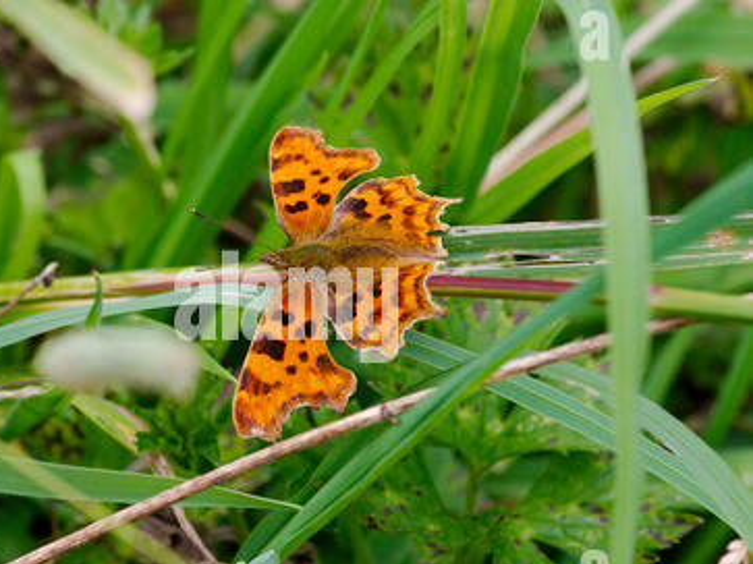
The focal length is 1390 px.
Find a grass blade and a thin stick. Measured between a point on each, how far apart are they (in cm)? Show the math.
Grass blade: pixel (552, 164), depth: about 22.6 cm
Thin stick: pixel (241, 469), depth: about 19.0 cm
Difference across the image: about 6.8 cm
Depth difference = 22.6 - 19.0 = 3.6 cm
Total distance = sqrt(difference across the image^2 + depth difference^2) = sqrt(6.8^2 + 3.6^2) = 7.7 cm
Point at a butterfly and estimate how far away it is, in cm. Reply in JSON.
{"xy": [337, 276], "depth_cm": 20.8}
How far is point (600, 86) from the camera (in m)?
0.170
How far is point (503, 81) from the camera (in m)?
0.220
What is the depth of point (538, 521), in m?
0.214
